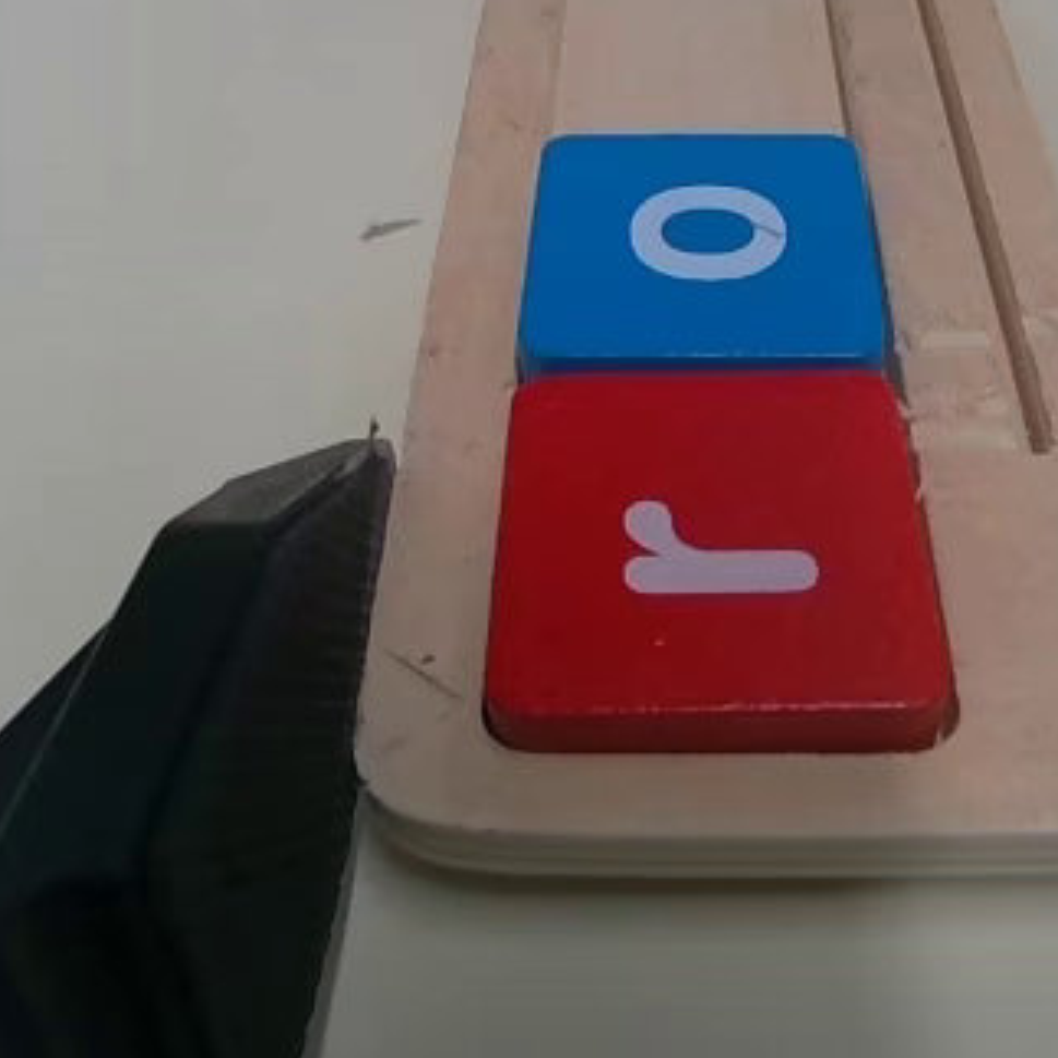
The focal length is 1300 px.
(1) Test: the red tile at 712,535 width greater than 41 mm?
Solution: no
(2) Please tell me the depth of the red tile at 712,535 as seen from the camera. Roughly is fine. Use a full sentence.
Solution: The estimated depth of the red tile at 712,535 from the camera is 88 mm.
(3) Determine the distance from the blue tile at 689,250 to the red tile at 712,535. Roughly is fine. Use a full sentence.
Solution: The straight-line distance between the blue tile at 689,250 and the red tile at 712,535 is 30 mm.
